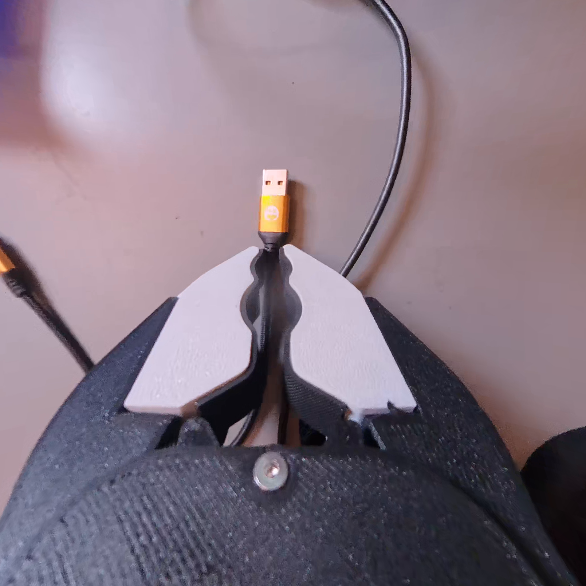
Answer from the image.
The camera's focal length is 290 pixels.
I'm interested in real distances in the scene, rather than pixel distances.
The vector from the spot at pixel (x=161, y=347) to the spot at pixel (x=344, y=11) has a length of 172mm.
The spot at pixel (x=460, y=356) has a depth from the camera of 157mm.
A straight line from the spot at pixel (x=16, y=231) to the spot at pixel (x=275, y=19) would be 166mm long.
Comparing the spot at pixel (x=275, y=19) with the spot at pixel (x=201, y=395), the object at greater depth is the spot at pixel (x=275, y=19).
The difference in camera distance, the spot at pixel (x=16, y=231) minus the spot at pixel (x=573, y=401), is -26mm.
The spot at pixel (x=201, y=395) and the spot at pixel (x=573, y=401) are 189mm apart.
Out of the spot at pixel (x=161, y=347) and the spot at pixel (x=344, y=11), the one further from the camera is the spot at pixel (x=344, y=11).
